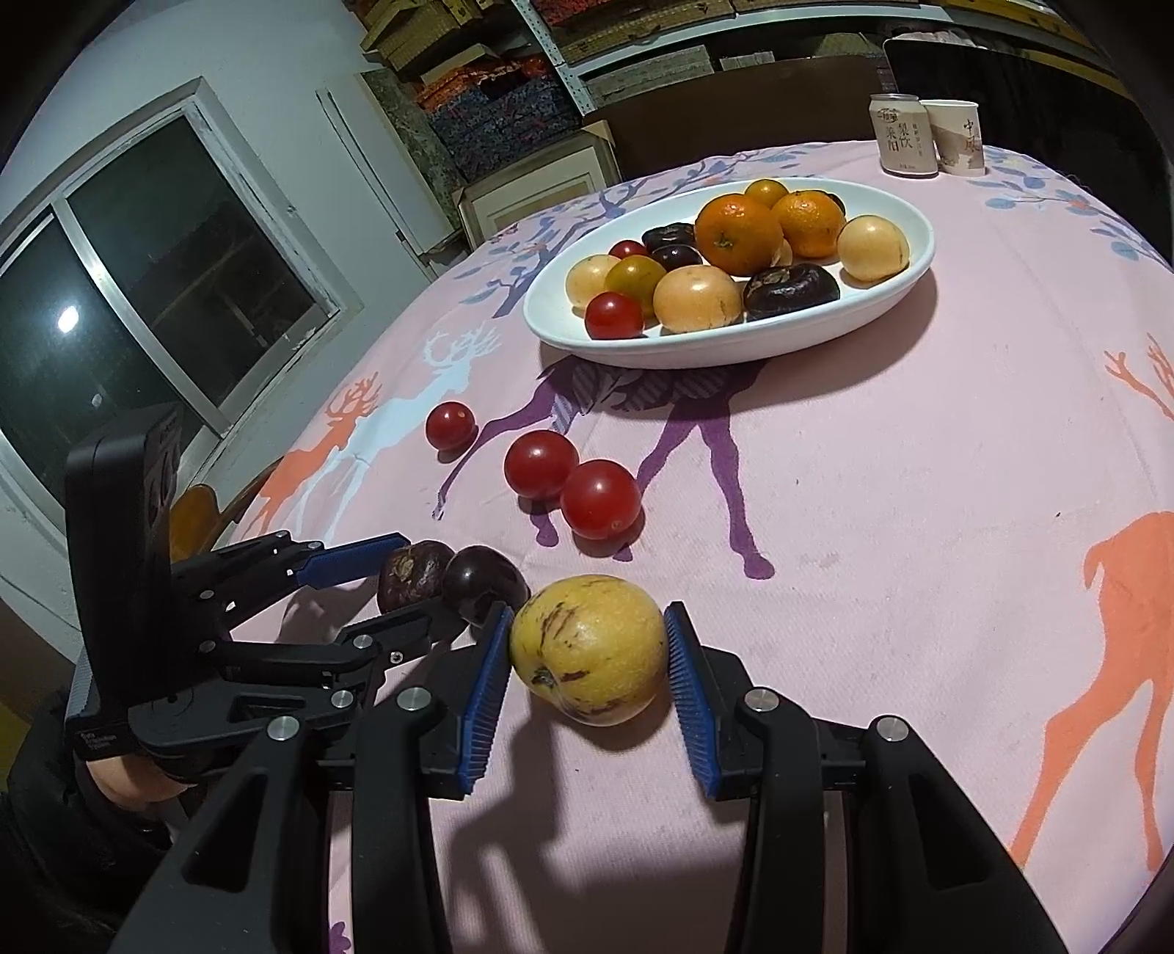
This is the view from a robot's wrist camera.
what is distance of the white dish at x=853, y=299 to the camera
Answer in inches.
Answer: 5.4
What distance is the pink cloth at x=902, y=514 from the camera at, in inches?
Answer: 4.8
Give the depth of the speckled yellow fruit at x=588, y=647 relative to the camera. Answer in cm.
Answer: 9.9
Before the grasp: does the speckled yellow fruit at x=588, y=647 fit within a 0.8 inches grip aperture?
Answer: no
